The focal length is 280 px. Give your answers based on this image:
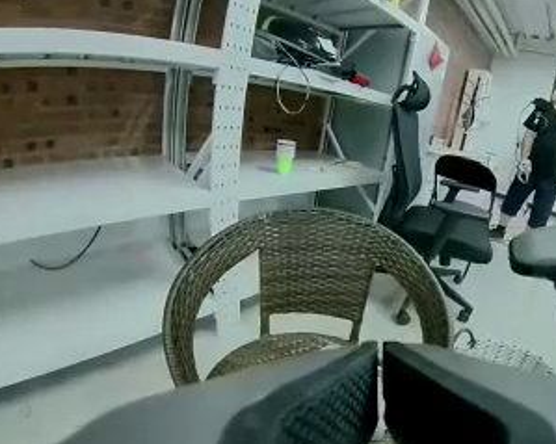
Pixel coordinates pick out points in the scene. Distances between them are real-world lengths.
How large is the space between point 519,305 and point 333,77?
1.69 metres

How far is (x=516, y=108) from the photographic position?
129.57 inches

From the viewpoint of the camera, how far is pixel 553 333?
1001 mm

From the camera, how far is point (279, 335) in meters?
0.70

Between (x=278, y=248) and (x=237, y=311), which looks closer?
(x=278, y=248)

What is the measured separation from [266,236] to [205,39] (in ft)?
3.76

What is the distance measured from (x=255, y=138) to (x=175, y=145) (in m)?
0.51

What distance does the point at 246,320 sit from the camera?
4.149 feet

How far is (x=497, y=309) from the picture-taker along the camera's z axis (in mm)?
1244

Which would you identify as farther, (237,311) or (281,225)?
(237,311)

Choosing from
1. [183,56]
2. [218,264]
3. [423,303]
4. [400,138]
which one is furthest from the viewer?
[400,138]

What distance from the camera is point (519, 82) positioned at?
314.4cm

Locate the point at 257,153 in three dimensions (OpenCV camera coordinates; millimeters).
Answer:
(-121, -376, 1566)

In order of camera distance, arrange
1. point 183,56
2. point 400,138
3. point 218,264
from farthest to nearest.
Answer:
point 400,138
point 183,56
point 218,264

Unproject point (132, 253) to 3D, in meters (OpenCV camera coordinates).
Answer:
(-0.689, 0.149, 1.354)

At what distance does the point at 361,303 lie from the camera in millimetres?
660

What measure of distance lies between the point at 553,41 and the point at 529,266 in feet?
18.11

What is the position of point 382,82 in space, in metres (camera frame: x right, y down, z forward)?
(0.573, -0.836, 1.460)

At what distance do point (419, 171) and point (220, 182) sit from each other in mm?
1057

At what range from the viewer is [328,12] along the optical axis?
1307 mm

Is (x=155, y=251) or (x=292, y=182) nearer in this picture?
(x=292, y=182)

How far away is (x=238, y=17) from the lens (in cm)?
74.0

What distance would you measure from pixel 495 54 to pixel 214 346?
561.1 centimetres
